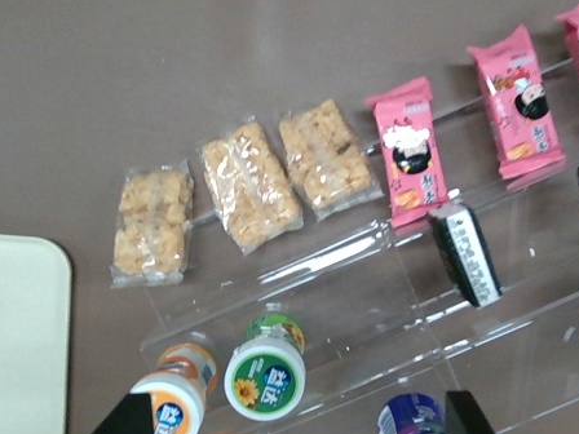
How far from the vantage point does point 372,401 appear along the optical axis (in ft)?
1.671

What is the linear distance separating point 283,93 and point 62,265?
28.0 centimetres

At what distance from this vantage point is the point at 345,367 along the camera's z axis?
1.670 ft

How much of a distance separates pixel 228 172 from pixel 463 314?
27.6cm

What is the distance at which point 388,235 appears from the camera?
49.5 centimetres

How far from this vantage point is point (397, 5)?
1.583ft

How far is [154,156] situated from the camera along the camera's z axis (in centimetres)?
50.7

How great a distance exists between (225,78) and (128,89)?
3.77 inches

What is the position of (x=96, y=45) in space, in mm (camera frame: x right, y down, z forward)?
(-187, -167, 504)

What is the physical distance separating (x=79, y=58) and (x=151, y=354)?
0.303 meters

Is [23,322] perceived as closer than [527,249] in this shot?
No

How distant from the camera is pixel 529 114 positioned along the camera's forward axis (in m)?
0.415

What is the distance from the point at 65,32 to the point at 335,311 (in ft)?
1.253

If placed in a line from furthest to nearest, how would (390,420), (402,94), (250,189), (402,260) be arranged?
(402,260) > (250,189) > (402,94) > (390,420)

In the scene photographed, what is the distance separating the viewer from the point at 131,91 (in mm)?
505

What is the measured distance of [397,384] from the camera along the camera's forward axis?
1.660 ft

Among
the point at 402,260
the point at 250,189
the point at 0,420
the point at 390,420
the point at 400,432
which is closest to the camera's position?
the point at 400,432

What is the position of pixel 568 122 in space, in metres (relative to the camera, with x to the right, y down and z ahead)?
(0.276, -0.095, 0.471)

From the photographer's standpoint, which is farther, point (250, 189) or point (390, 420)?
point (250, 189)

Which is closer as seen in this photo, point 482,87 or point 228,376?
point 228,376

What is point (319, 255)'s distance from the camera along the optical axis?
50.2cm

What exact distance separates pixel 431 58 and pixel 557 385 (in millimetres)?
364

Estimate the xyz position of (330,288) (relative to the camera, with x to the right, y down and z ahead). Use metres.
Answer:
(0.042, 0.073, 0.504)
